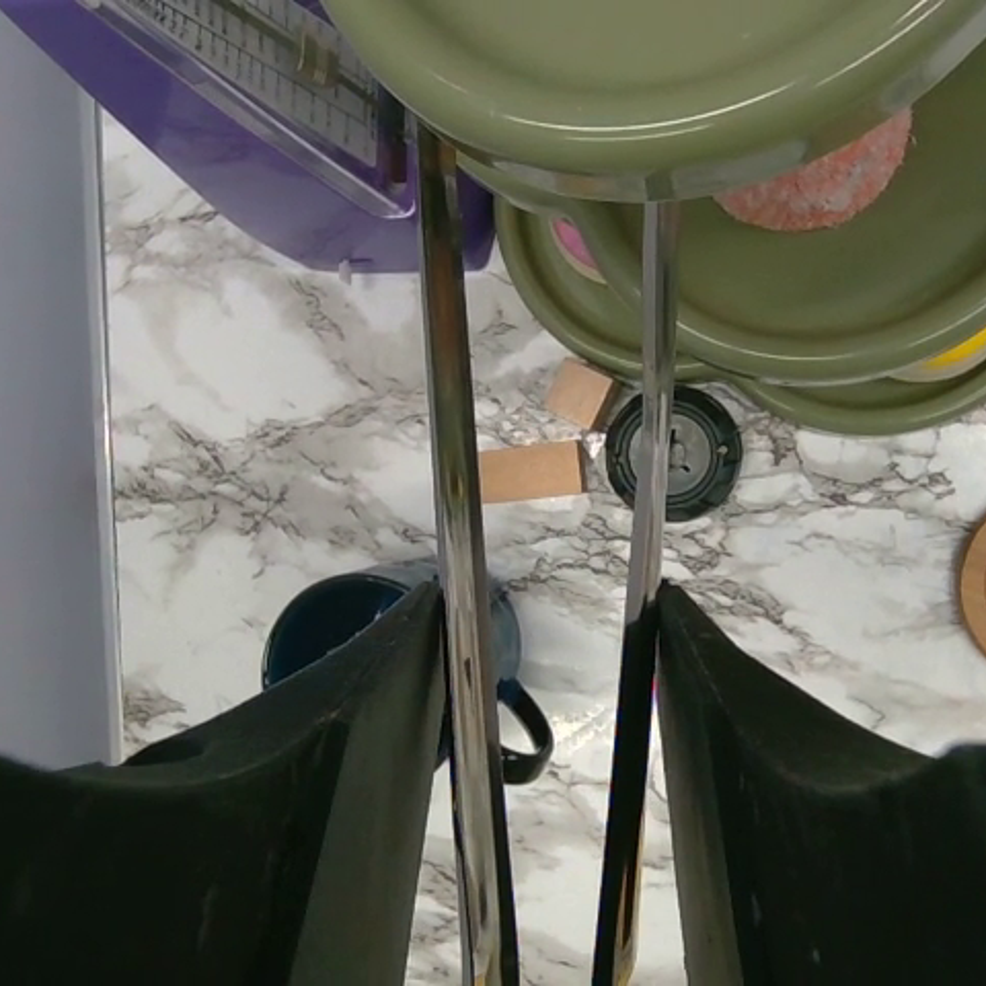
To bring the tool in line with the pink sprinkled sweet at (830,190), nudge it right.
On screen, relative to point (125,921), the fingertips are higher.
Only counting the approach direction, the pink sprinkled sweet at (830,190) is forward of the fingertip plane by 11cm.
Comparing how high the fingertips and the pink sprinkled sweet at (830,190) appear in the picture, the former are lower.
